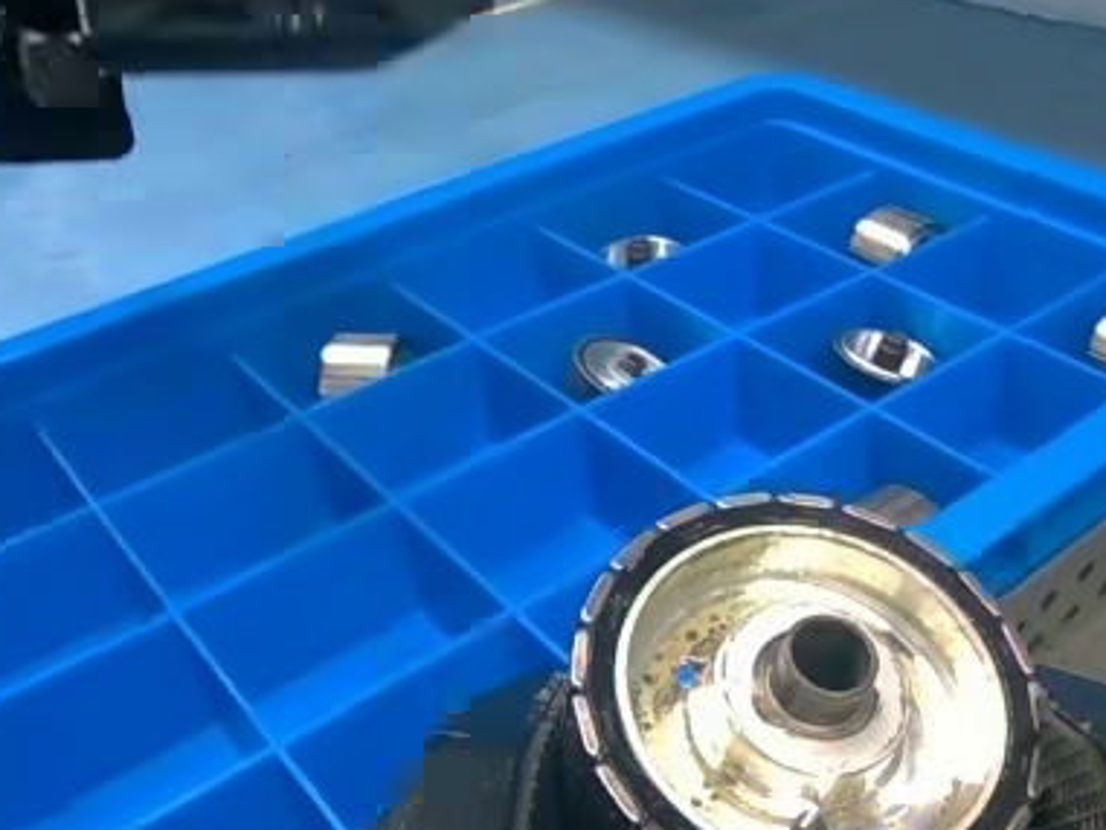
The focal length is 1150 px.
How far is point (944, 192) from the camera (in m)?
0.407
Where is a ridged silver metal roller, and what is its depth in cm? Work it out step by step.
Position in the image: (808, 703)
Edge pixels: (567, 739), (1034, 759)
Apparent size = sqrt((1034 - 567)^2 + (759 - 739)^2) = 467 px
Actual size: about 3.4 cm
Distance from the camera = focal length * actual size / apparent size = 1150 * 3.4 / 467 = 8.4 cm
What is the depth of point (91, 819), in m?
0.261
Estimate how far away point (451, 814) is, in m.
0.074
